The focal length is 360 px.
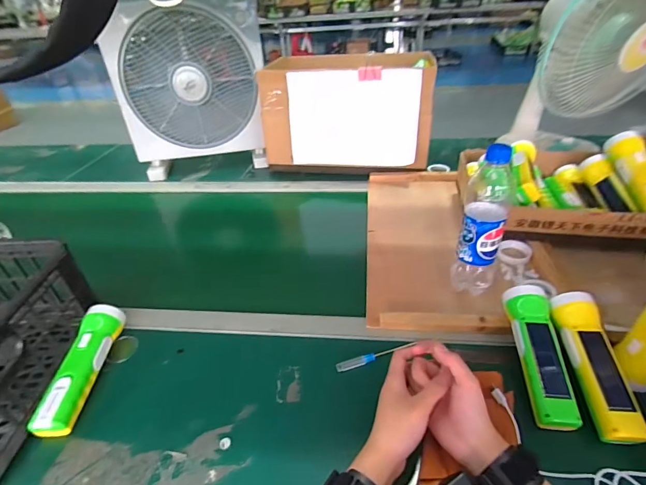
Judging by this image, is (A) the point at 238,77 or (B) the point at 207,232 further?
(B) the point at 207,232

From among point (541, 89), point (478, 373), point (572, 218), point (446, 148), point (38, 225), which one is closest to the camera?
point (478, 373)

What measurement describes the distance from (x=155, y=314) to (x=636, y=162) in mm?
855

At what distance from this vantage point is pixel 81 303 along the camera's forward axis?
21.18 inches

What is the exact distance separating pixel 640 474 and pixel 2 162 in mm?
1669

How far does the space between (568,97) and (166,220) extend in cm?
112.3

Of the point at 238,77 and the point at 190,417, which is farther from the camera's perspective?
the point at 238,77

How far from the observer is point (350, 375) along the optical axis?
47.0 cm

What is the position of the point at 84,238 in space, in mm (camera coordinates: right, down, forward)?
(-843, -16, 1273)

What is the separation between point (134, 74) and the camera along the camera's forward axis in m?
0.89

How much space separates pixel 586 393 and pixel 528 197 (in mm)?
347

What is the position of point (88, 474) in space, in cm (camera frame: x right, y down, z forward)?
(-26.0, 25.7, 40.0)

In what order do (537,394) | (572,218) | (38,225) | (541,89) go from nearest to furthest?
(537,394), (572,218), (541,89), (38,225)

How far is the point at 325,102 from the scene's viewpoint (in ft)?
2.78

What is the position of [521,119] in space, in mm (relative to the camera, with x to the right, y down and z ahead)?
(530, -328, 962)

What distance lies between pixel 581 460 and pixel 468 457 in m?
0.22

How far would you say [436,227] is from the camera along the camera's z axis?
717 mm

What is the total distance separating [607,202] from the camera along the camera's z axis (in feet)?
2.19

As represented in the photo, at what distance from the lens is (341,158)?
0.90 meters

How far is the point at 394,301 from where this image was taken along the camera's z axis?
57.7 cm

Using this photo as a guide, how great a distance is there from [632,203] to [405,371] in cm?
52.4

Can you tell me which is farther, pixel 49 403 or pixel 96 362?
pixel 96 362

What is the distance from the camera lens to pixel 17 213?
1217 millimetres
